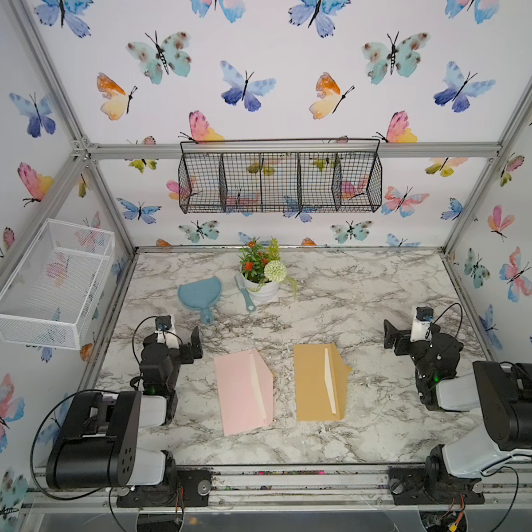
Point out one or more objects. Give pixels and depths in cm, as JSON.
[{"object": "aluminium front rail", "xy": [357, 486], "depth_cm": 76.7}, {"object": "white pot with flowers", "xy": [260, 266], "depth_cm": 98.8}]
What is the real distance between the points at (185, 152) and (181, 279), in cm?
42.1
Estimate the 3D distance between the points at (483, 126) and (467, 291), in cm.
53.6
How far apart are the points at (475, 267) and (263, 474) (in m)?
0.929
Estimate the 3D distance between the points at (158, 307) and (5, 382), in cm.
43.9
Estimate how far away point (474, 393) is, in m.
0.578
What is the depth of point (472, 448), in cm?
57.1
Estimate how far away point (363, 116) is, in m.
0.905
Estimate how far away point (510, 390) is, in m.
0.493
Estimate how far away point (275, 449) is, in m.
0.810
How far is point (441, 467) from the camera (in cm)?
66.4
